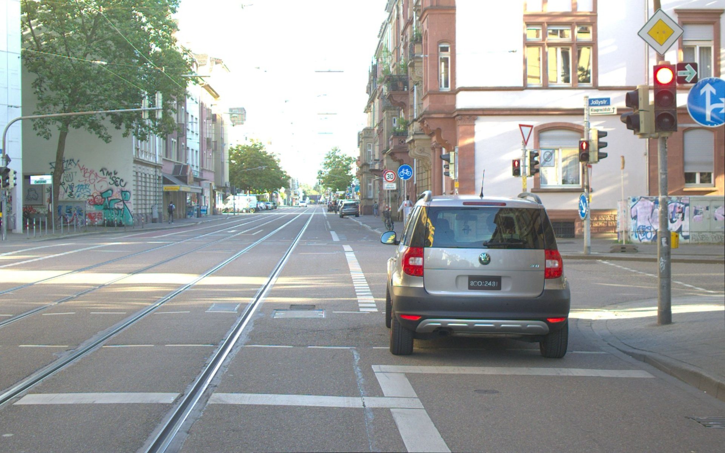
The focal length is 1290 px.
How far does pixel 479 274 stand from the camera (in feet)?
40.6

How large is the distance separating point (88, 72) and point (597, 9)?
3381 cm

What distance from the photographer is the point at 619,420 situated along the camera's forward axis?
9653 mm

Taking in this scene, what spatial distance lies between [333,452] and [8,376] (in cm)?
458

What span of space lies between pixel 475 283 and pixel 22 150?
58.8 metres

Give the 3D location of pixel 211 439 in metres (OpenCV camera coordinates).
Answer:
(-0.98, 1.43, 8.54)

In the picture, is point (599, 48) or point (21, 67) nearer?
point (599, 48)

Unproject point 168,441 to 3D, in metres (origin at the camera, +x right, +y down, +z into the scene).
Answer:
(-1.25, 1.43, 8.45)

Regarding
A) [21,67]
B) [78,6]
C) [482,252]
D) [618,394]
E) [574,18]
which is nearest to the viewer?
[618,394]

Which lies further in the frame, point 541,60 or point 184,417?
point 541,60

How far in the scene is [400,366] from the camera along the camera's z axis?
12580mm

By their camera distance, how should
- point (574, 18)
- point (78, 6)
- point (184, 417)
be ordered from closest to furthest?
point (184, 417) < point (574, 18) < point (78, 6)

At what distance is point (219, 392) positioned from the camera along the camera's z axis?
34.4 ft

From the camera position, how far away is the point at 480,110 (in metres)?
48.3

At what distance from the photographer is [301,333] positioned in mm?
15427

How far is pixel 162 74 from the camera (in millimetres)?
77485

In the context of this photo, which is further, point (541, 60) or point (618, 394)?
point (541, 60)

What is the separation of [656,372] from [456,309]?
6.67ft

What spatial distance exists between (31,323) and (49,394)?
22.4 feet

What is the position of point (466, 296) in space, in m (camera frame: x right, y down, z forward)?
(1.02, 0.70, 12.36)

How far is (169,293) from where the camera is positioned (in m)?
22.0

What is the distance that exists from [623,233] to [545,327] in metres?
37.0

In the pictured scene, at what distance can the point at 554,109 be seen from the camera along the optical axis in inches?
1904
